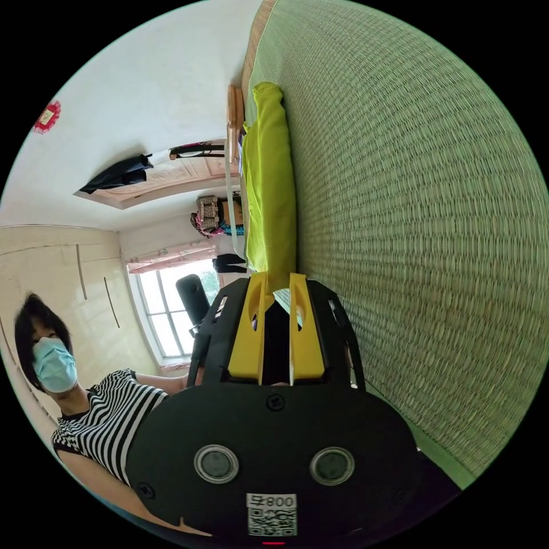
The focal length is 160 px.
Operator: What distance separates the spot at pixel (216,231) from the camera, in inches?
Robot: Close to 123.3 in.
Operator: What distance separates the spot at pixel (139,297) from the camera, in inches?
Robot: Close to 148.2 in.
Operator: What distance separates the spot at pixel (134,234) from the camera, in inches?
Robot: Close to 123.3 in.
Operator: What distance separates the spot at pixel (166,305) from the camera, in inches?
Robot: Close to 157.7 in.
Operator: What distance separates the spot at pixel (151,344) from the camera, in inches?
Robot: Close to 154.6 in.
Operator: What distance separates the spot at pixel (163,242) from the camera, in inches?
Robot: Close to 134.0 in.
